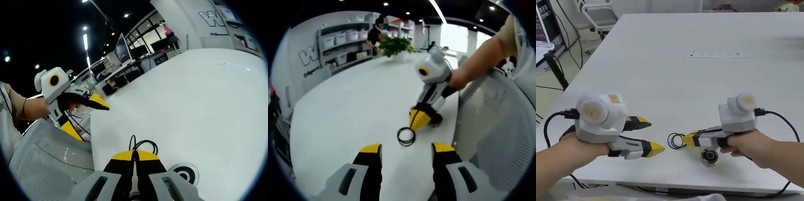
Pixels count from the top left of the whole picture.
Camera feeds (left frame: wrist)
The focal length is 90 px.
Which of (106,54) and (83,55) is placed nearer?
(83,55)

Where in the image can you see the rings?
(142,145)

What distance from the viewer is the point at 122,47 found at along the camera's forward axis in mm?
590

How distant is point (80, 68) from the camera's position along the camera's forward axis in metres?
3.682

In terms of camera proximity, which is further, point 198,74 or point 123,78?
point 123,78

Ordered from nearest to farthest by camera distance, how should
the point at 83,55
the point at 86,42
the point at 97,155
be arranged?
the point at 97,155, the point at 86,42, the point at 83,55

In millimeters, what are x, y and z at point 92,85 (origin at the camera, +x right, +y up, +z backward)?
(-2126, 1047, -4005)

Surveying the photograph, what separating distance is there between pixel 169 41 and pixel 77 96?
2.536 meters

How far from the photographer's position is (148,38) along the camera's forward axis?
9.772ft

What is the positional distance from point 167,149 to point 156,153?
0.058ft

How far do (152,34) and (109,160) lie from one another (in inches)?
156.20

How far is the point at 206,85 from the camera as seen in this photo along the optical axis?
182 millimetres

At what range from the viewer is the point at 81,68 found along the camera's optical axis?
12.245ft

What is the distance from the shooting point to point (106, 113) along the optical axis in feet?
1.125

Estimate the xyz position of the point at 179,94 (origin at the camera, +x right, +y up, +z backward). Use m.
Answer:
(0.119, 0.031, -0.214)

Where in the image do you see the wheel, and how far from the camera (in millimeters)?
(184, 171), 67 millimeters

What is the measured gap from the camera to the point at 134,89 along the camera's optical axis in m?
0.402

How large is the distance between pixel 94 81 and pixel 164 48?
3.440 meters

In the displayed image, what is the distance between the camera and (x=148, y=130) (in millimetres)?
172
